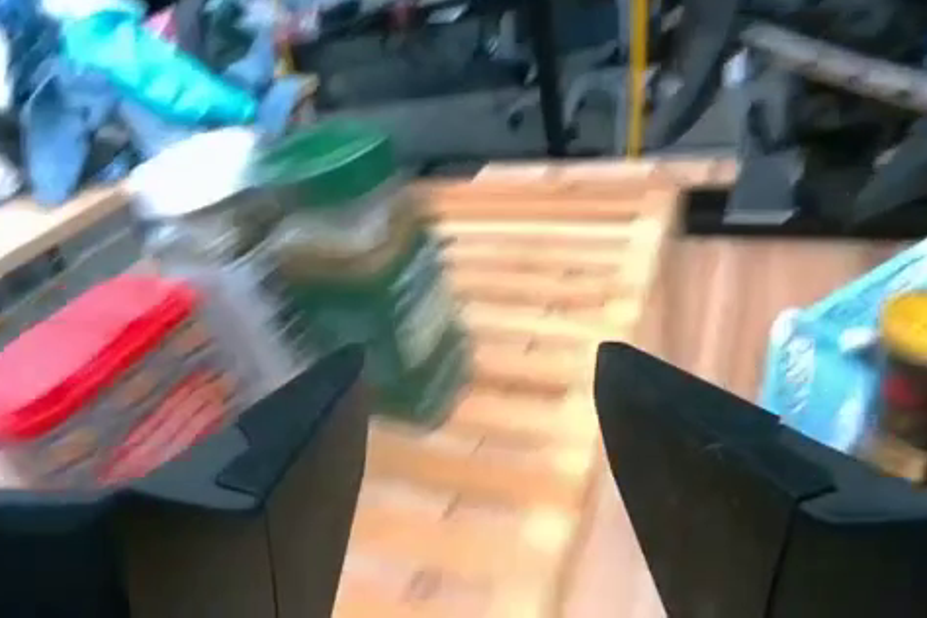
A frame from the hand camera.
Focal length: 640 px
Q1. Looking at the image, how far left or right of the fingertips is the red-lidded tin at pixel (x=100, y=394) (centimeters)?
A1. Approximately 9.8 cm to the left.

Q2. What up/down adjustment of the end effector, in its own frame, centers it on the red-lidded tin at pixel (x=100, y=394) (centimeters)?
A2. The gripper should go 3.6 cm down.

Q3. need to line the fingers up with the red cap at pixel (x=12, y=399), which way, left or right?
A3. For the red cap at pixel (x=12, y=399), it's left.

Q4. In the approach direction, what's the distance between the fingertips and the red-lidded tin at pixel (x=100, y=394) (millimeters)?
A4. Roughly 57 mm.

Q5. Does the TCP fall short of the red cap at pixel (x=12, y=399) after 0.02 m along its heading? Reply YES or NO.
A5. YES

